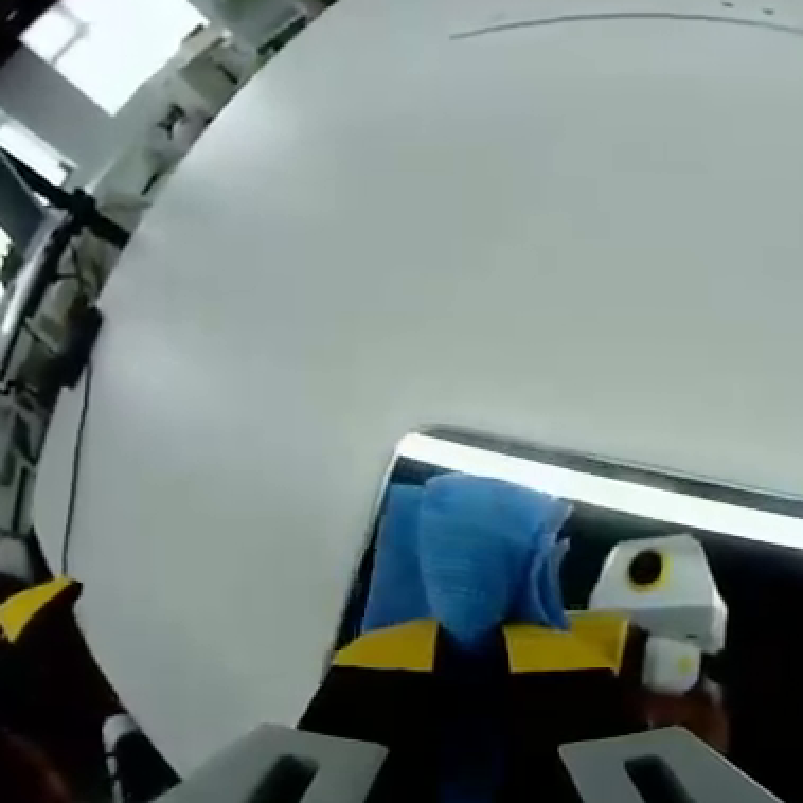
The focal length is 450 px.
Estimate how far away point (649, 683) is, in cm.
9.7
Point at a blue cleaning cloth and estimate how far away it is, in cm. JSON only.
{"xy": [469, 549], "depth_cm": 10.5}
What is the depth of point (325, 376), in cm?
19.7
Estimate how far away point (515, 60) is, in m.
0.233
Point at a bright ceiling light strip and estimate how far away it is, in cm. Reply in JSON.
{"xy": [685, 509], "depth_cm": 11.5}
